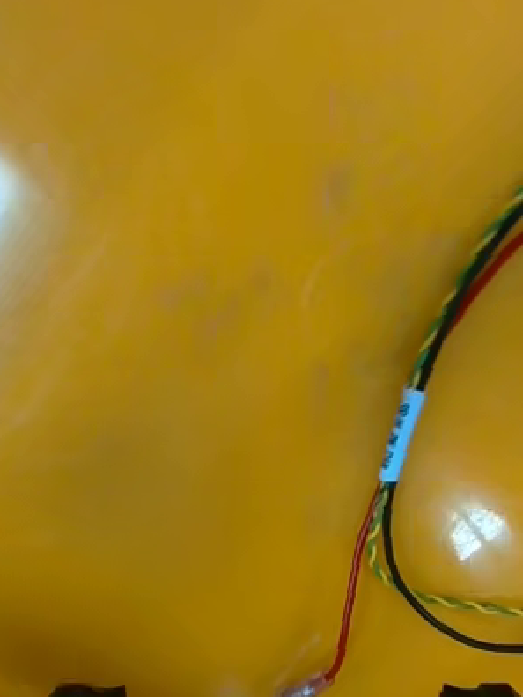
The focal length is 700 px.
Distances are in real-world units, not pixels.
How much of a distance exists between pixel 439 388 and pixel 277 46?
7.5 centimetres

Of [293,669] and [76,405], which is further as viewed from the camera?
[293,669]

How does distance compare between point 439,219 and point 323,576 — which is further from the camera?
point 323,576

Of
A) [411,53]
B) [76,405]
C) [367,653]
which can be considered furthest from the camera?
[367,653]

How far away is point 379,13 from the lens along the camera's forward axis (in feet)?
0.383

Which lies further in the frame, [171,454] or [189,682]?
[189,682]

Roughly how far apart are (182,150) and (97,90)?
1.8 cm

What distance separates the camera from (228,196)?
0.432 ft

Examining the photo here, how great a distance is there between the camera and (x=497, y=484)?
157 millimetres

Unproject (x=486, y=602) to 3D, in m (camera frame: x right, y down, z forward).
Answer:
(0.058, 0.065, 0.173)

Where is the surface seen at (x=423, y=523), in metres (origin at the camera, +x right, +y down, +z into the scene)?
(0.039, 0.042, 0.163)

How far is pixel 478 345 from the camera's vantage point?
0.466 feet

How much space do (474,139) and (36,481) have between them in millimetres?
121

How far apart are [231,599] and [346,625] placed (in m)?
0.030

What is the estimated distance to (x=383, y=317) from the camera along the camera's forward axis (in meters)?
0.141

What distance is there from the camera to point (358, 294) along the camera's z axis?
0.455 feet

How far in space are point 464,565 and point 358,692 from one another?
2.11 inches

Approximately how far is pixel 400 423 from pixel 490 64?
71 mm

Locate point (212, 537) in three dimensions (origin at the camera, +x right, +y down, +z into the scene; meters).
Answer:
(-0.012, 0.046, 0.168)

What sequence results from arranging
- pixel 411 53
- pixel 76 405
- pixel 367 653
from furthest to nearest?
pixel 367 653 → pixel 76 405 → pixel 411 53

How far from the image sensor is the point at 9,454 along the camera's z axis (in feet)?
0.527

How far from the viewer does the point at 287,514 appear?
16.4 centimetres

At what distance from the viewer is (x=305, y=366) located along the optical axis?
14.6 centimetres
